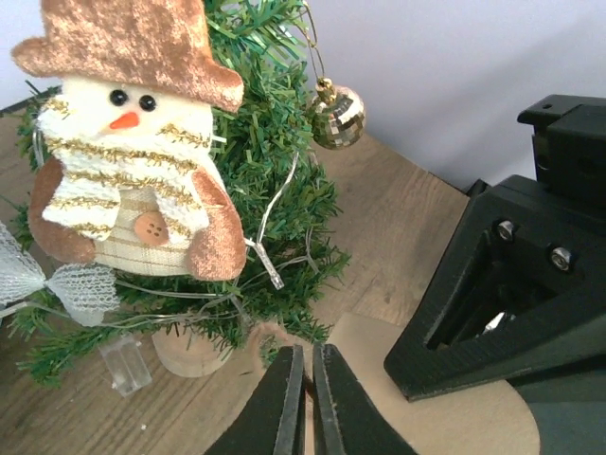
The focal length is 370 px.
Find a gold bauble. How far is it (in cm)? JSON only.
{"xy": [337, 114], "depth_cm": 22.3}
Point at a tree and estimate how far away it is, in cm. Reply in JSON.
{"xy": [268, 133], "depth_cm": 19.6}
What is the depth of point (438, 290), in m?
0.131
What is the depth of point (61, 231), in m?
0.136
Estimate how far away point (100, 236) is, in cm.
13.8
